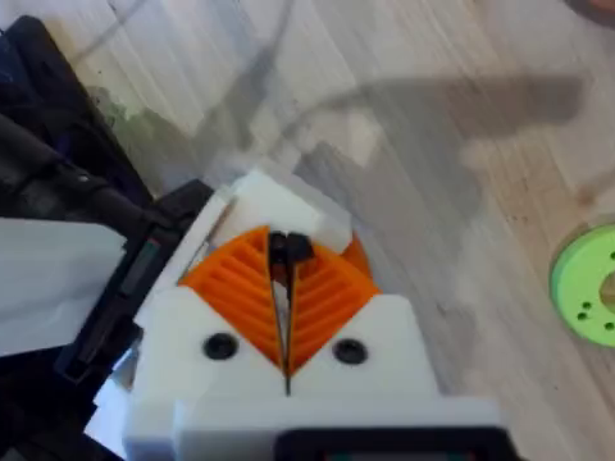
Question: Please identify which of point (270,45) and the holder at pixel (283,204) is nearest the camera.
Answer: holder at pixel (283,204)

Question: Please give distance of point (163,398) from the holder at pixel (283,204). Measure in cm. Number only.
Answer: 9.6

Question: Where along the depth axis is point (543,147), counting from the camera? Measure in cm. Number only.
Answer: 33.9

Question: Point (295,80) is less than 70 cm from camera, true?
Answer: Yes

